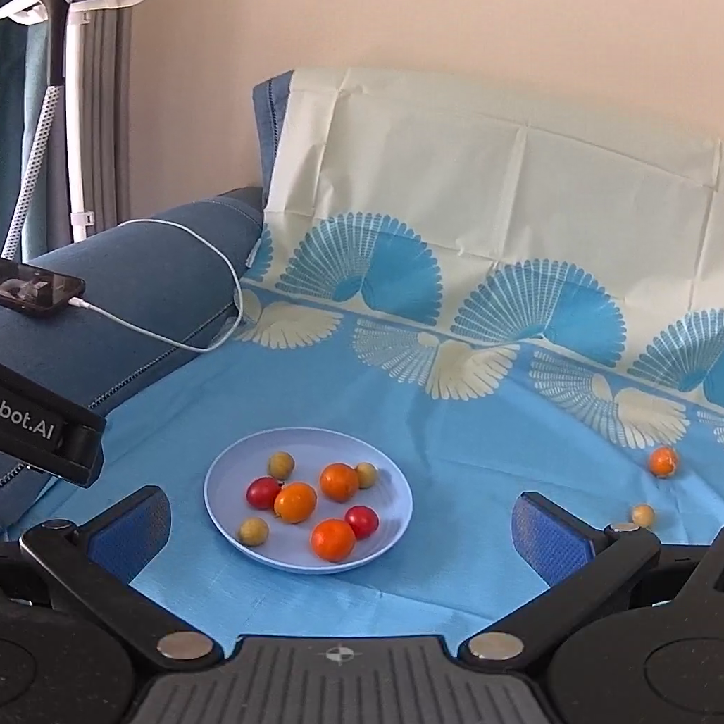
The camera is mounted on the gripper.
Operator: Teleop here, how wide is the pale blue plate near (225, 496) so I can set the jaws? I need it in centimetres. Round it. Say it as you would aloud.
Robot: nineteen centimetres
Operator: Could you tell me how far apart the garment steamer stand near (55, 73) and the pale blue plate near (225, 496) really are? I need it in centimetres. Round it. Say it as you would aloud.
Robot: seventy-eight centimetres
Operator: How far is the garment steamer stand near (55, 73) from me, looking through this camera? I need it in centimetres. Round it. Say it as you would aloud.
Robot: seventy-one centimetres
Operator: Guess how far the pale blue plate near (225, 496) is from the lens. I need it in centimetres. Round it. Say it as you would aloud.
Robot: forty-seven centimetres
